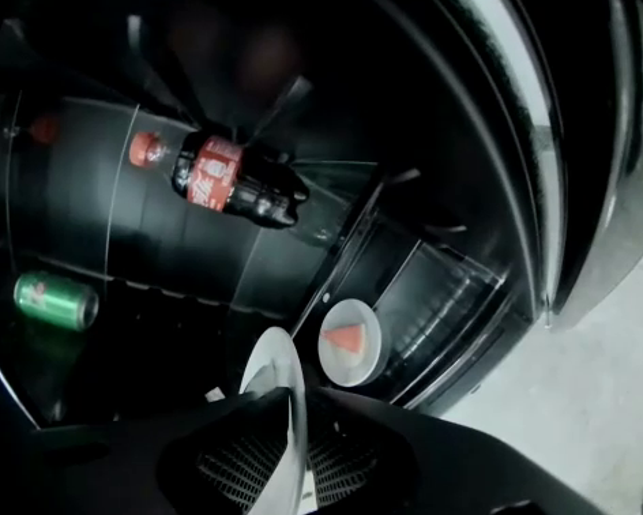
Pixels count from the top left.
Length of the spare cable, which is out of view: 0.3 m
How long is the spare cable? The spare cable is 0.3 m long.
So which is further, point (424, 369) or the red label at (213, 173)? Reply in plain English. Point (424, 369) is the more distant one.
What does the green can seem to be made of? It seems to be made of metal.
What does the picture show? A gripper holds a white object inside a dark, glossy space containing a bottle of dark drink, a green can and a small white dish with a pinkish-orange piece in it.
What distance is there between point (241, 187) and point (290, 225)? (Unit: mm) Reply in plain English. 56 mm or so.
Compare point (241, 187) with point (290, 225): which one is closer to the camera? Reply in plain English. Point (241, 187) is the nearer one.
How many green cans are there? One green can.
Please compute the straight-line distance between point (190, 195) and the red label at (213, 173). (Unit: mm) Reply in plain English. My estimate is 28 mm.
